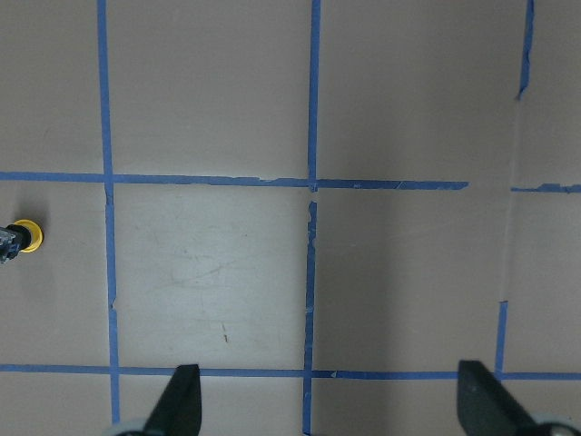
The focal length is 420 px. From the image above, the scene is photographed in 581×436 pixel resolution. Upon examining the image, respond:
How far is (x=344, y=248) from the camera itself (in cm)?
50.8

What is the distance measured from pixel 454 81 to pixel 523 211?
17.7cm

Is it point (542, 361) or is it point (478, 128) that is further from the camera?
point (542, 361)

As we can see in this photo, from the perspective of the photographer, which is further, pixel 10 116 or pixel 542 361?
pixel 542 361

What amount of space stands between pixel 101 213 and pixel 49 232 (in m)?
0.067

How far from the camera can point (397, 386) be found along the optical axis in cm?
53.1

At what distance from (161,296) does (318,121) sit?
0.930 feet

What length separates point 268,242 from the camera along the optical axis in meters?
0.506

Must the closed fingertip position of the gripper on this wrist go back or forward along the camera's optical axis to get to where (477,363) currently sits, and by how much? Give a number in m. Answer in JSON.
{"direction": "back", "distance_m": 0.022}

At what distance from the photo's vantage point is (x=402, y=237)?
50.7cm

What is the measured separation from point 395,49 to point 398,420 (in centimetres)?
45.5

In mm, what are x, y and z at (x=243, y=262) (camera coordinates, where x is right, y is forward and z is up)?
(-62, 509, -54)

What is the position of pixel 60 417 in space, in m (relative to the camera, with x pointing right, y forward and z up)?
(-0.298, 0.531, -0.254)

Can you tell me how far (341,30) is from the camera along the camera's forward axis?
476mm

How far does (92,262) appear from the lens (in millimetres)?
507

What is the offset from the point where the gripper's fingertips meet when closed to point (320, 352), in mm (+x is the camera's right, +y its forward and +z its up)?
(21, 364, -111)

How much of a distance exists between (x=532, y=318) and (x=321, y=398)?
11.13 inches

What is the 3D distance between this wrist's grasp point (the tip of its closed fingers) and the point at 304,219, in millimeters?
347

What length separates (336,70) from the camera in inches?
18.96

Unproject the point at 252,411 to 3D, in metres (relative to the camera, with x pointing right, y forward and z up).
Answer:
(-0.053, 0.533, -0.247)

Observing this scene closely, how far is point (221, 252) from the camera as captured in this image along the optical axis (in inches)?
19.95

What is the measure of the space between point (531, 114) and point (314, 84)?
25.8 cm

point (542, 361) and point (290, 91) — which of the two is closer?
point (290, 91)

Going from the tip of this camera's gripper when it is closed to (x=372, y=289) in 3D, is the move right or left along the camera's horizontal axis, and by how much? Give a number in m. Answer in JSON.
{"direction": "right", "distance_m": 0.084}

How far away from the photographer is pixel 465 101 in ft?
1.600
